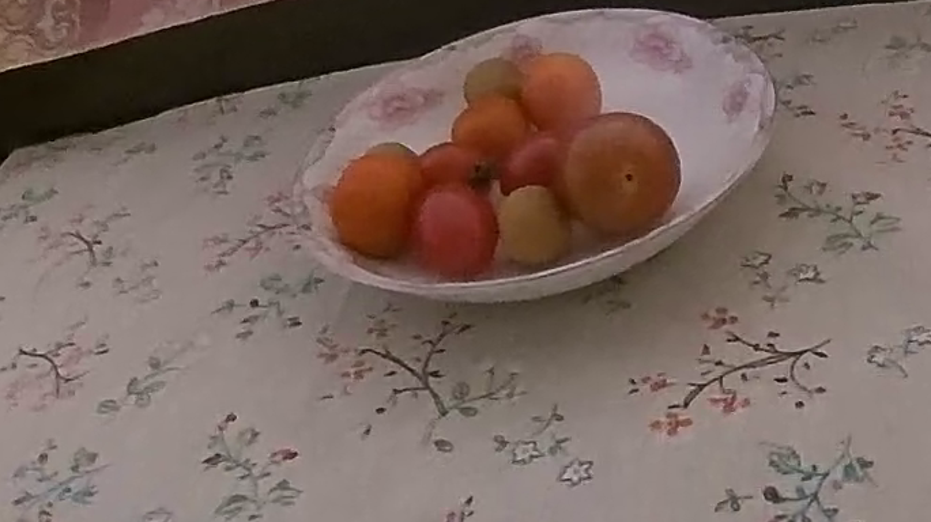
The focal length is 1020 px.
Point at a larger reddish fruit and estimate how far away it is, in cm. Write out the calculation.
Position in the image: (619, 165)
Edges: (562, 174), (679, 174)
Size in the image = 679 - 562 = 117 px
True size ~ 3.9 cm
Depth = focal length * true size / size in the image = 1020 * 3.9 / 117 = 34.0 cm
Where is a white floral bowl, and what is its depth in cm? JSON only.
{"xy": [679, 74], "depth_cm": 39.5}
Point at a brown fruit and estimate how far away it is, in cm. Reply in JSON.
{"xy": [536, 233], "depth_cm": 33.5}
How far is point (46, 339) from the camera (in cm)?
39.7
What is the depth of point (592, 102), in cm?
38.7
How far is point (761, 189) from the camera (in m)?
0.364
